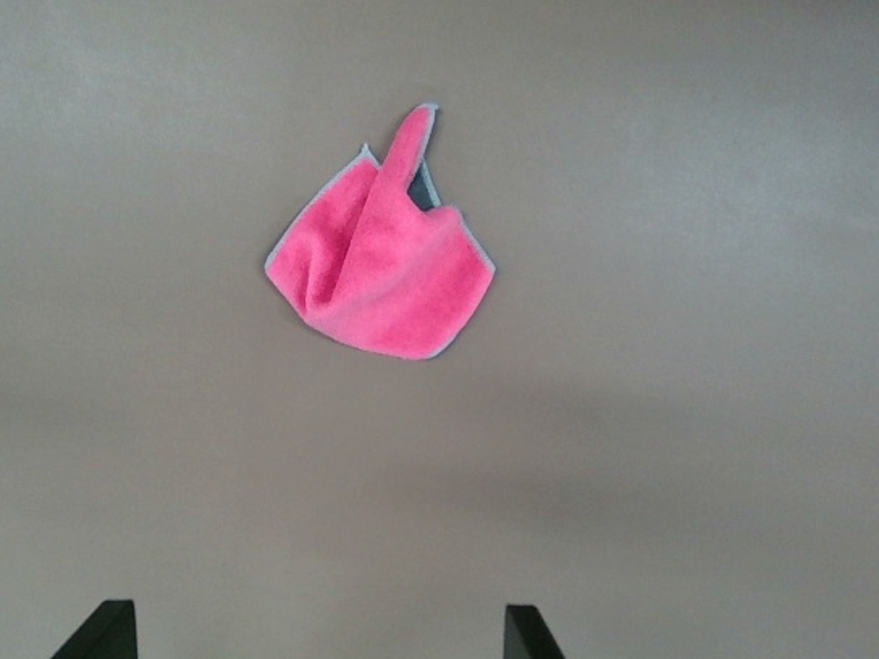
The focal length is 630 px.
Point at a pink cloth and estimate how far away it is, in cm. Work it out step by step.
Location: (383, 273)
Edges: (335, 178), (471, 314)
Apparent span = √((471 - 335)² + (314 - 178)²) = 192 px
Physical span ≈ 16.9 cm
Depth = focal length · physical span / apparent span = 630 · 16.9 / 192 = 55.5 cm
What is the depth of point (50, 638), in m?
0.663
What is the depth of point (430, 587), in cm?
65.3
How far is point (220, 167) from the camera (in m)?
0.535
